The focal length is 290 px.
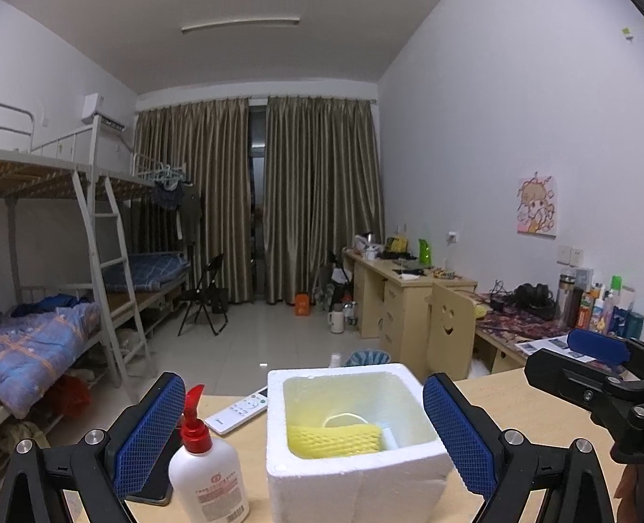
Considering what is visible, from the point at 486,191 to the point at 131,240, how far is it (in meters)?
3.979

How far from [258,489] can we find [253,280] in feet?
11.759

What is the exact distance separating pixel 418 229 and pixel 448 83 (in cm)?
140.5

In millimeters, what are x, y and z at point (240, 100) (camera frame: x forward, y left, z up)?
(3315, 1015, 2146)

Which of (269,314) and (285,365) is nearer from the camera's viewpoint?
(285,365)

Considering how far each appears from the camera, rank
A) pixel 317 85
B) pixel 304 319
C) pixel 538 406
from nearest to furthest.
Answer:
pixel 538 406 < pixel 304 319 < pixel 317 85

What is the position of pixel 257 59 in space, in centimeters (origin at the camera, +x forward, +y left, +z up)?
(284.7, 71.7, 247.3)

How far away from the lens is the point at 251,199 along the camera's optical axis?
3606 millimetres

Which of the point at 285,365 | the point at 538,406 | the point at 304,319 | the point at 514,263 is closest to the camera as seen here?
the point at 538,406

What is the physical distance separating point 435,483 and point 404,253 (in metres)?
2.720

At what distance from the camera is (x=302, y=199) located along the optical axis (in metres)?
3.544

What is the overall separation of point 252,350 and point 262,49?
3.200 m

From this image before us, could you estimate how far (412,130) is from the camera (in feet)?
8.808

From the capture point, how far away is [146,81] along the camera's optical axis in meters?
2.793

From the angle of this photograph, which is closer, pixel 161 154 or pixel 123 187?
pixel 123 187

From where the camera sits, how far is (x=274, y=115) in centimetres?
339.0

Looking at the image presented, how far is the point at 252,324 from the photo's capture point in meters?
2.936

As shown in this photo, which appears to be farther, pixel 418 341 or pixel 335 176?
pixel 335 176

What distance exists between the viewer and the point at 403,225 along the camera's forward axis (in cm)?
306.1

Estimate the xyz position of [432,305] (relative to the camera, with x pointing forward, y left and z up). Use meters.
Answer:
(1.229, -0.498, -0.190)

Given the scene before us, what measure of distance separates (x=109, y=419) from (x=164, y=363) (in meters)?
0.797

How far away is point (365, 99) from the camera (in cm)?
353.7

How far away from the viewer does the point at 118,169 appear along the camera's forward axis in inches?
115.00
